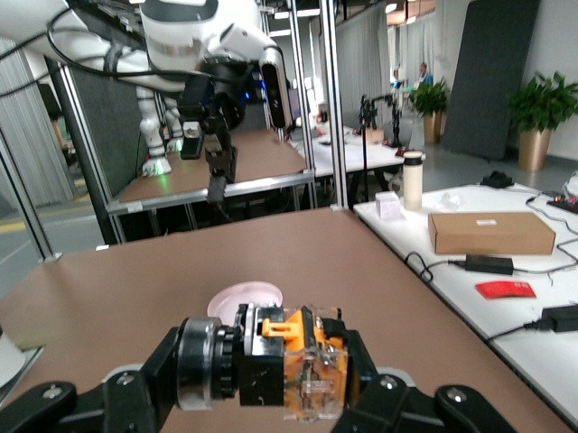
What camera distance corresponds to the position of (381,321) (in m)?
0.757

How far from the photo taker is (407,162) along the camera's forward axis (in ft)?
4.281

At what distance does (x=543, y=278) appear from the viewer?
0.830 meters

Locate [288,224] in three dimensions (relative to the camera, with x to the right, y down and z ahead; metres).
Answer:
(-0.010, 0.024, 1.341)

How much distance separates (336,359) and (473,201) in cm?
138.2

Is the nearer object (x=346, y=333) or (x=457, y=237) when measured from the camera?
(x=346, y=333)

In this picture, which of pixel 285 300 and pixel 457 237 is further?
pixel 457 237

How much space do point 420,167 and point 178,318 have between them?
3.200 feet

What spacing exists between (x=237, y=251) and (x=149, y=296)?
1.036 ft

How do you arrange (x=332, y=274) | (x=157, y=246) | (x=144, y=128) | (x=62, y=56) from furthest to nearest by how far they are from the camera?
(x=144, y=128) > (x=157, y=246) > (x=332, y=274) > (x=62, y=56)

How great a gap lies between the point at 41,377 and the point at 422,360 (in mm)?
770

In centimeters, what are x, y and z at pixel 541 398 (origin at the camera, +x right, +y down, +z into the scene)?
(40.0, 28.9, 55.5)

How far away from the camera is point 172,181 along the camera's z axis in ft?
7.209

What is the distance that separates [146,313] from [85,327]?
0.490ft

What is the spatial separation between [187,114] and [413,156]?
103.8 cm

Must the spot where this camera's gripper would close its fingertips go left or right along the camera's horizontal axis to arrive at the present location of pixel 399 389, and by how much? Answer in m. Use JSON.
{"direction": "right", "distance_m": 0.045}

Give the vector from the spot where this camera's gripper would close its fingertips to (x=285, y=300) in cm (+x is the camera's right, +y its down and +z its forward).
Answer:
(-0.3, 14.7, 70.8)

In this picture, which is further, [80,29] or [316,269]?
[316,269]

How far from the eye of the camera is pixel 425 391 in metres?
0.582

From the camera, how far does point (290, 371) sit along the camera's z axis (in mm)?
127

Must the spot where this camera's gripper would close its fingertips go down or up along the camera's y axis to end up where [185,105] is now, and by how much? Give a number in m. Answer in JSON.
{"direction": "up", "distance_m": 0.204}

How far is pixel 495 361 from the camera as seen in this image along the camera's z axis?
621 mm

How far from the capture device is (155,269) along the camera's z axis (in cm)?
111.5

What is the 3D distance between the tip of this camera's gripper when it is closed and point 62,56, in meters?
0.603

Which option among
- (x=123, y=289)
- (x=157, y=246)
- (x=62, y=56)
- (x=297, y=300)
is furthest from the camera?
(x=157, y=246)

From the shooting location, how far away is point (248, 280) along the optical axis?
98.2cm

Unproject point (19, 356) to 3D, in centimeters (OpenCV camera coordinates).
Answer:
(-58.9, 30.1, 75.1)
